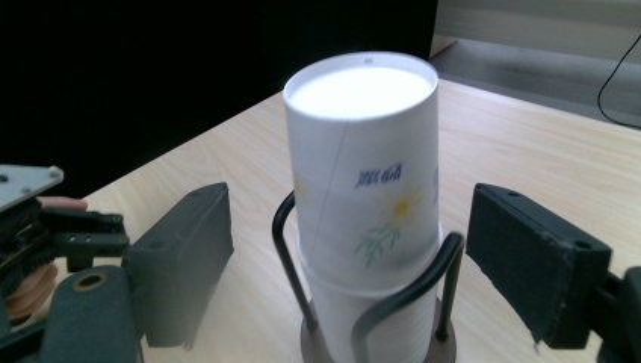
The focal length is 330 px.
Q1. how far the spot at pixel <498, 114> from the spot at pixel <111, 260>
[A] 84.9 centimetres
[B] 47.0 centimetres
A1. B

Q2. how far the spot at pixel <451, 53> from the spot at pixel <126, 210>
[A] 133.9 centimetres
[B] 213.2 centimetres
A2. B

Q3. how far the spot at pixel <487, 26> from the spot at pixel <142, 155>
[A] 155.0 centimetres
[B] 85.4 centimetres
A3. A

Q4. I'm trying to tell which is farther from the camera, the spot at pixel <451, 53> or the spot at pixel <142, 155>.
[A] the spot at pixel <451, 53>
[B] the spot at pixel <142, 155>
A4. A

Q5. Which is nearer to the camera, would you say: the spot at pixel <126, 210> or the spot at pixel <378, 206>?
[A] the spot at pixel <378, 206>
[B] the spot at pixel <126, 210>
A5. A

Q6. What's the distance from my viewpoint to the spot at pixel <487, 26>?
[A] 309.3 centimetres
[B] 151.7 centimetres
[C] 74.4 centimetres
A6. B

